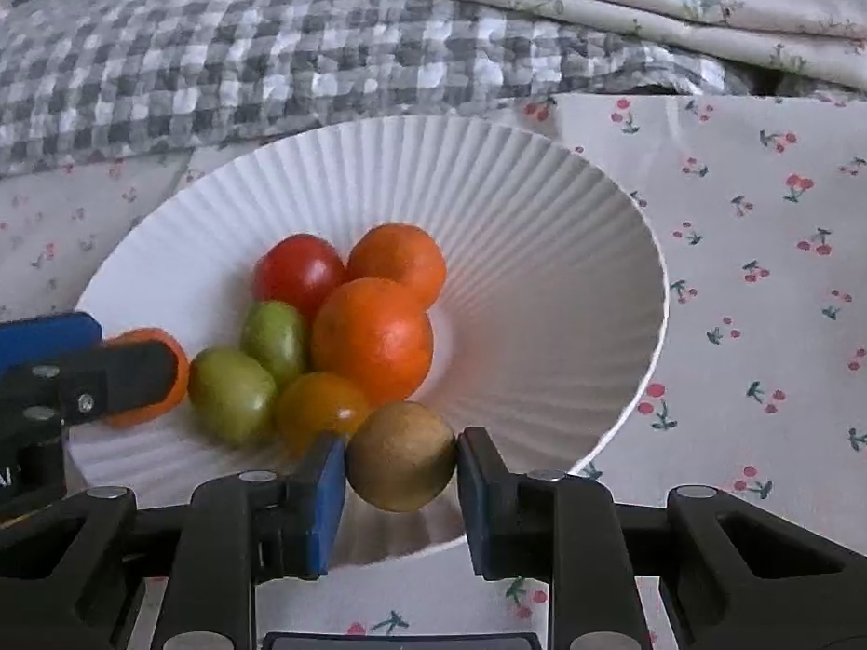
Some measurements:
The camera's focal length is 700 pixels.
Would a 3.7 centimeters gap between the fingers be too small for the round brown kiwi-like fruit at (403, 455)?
No
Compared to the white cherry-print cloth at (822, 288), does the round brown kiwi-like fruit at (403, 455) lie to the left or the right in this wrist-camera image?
Left
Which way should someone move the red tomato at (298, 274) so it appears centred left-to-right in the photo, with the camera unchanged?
Right
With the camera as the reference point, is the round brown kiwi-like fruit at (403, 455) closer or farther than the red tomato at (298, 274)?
Closer
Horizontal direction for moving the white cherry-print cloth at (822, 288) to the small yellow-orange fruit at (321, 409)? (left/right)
Left
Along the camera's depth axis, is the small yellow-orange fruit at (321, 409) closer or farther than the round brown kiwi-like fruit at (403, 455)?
Farther
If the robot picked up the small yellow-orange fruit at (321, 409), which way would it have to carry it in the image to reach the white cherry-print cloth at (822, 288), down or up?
Up
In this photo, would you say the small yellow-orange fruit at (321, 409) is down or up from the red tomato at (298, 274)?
Down
